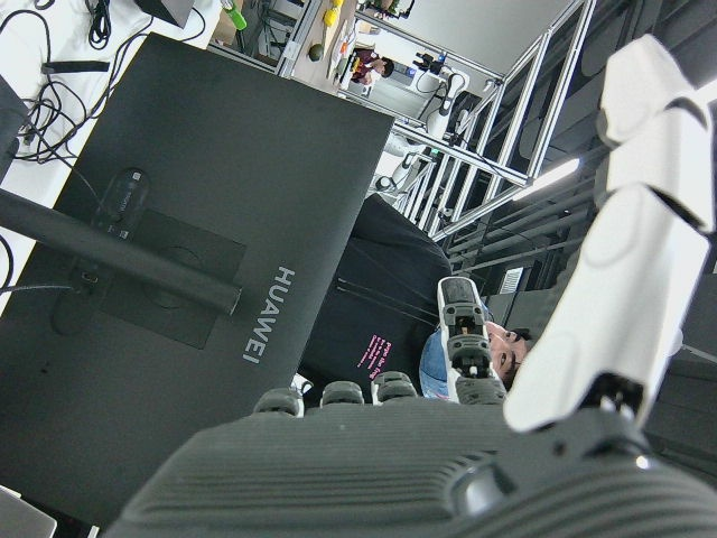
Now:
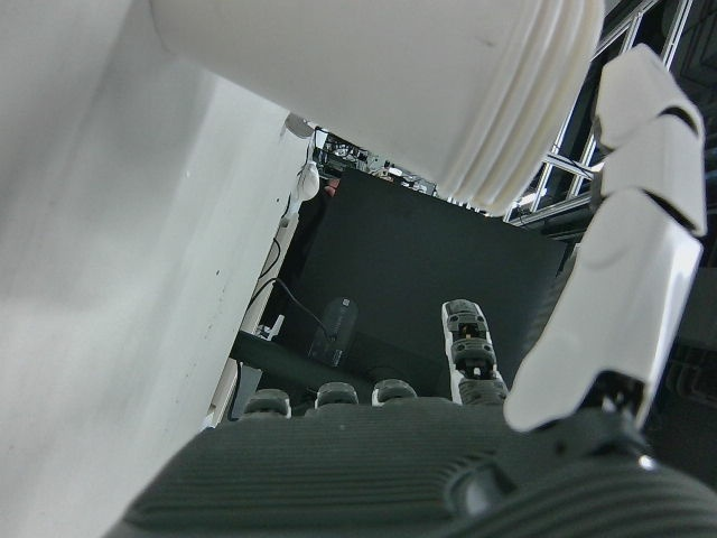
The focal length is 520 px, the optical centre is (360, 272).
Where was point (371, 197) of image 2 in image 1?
[174, 62]
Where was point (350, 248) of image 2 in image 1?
[145, 115]
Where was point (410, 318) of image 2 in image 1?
[211, 193]
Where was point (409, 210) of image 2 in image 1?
[216, 75]
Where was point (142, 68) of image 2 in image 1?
out of view
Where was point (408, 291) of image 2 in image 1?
[210, 163]
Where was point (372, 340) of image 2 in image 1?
[165, 218]
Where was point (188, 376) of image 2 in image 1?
out of view
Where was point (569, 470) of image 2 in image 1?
on the gripper
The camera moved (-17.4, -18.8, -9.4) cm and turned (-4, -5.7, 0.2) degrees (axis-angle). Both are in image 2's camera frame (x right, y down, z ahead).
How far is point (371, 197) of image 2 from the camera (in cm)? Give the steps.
Same point in image 1: (174, 62)
Lens distortion: small
Corrected for the turn = (174, 62) rotated by (4, 5.7, -0.2) degrees = (225, 26)
Disparity in y = 26 − 197 = -171 px
Pixels from centre = 26 − 272 = -246 px
Depth = (focal length × move down − pixels from centre × move ahead) ÷ disparity = (520 × (-18.8) − (-246) × (-9.4)) ÷ (-171) = (-9776 − 2312.4) ÷ (-171) = -12088.4 ÷ (-171) = 70.7 cm
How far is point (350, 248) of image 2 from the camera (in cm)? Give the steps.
Same point in image 1: (145, 115)
Lens distortion: small
Corrected for the turn = (145, 115) rotated by (4, 5.7, -0.2) degrees = (199, 82)
Disparity in y = 82 − 248 = -166 px
Pixels from centre = 82 − 272 = -190 px
Depth = (focal length × move down − pixels from centre × move ahead) ÷ disparity = (520 × (-18.8) − (-190) × (-9.4)) ÷ (-166) = (-9776 − 1786) ÷ (-166) = -11562 ÷ (-166) = 69.7 cm
